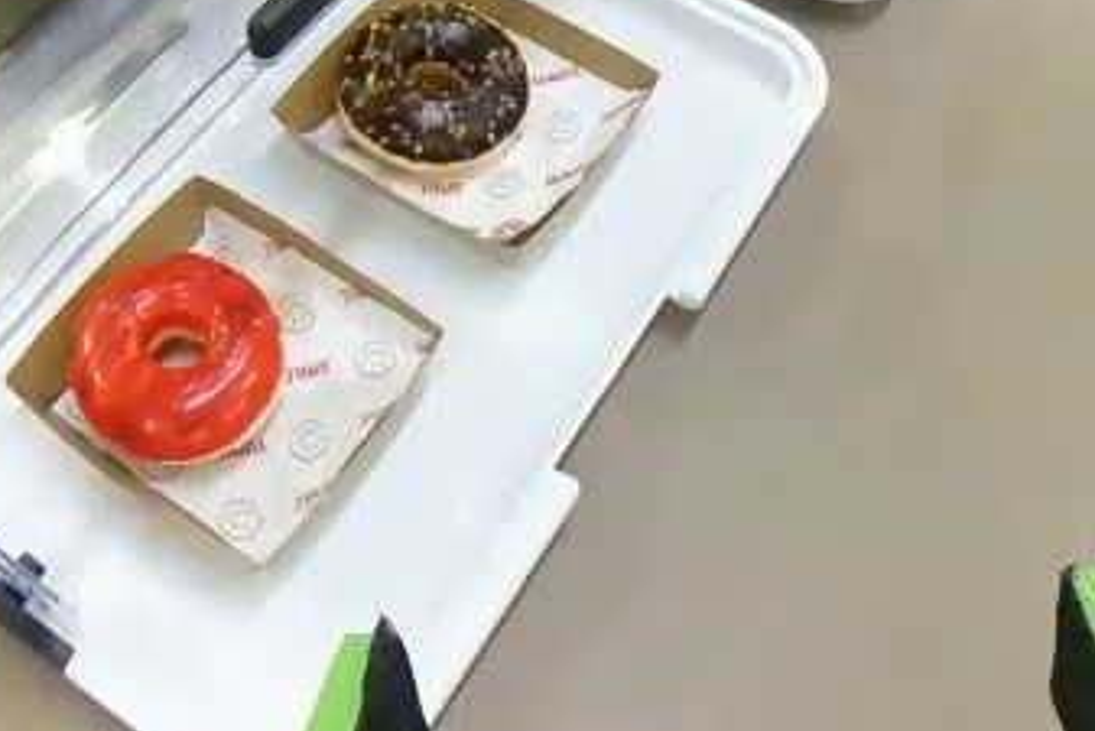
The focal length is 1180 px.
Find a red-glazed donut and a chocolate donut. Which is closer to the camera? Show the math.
Red-glazed donut: pixel (170, 410), depth ~ 44.4 cm
Chocolate donut: pixel (430, 86), depth ~ 55.0 cm
Depths: 44.4 < 55.0
Closer to the camera: red-glazed donut
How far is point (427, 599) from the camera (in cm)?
45.4
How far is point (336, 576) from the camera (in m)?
0.454
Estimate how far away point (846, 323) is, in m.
0.553
